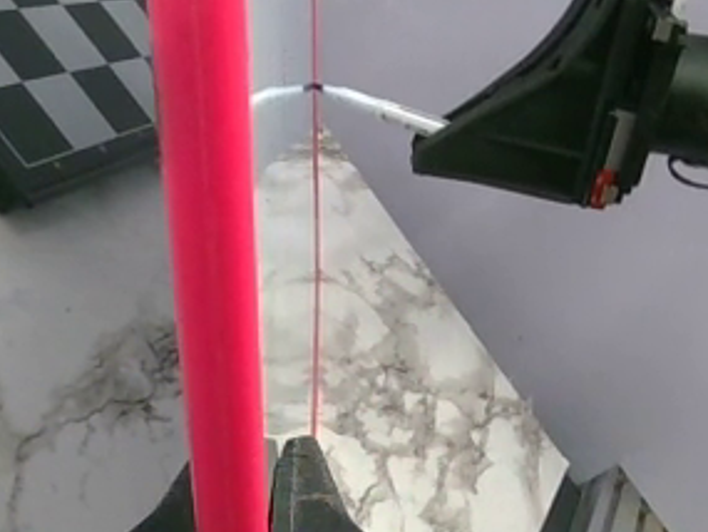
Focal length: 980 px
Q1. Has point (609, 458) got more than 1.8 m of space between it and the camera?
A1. no

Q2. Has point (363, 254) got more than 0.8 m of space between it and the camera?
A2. no

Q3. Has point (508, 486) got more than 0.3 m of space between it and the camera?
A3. yes

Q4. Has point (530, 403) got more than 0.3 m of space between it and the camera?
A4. yes

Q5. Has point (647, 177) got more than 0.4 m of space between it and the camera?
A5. yes

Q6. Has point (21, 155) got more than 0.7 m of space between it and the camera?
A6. no

